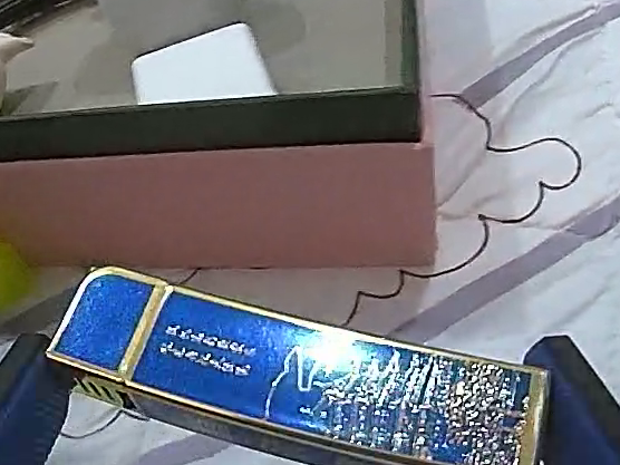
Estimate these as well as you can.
For my lab report, what is the width of the shiny blue box near <262, 379>, in inches? 0.8 inches
Could you estimate how far the shiny blue box near <262, 379> is from the camera, in inches? 4.0 inches
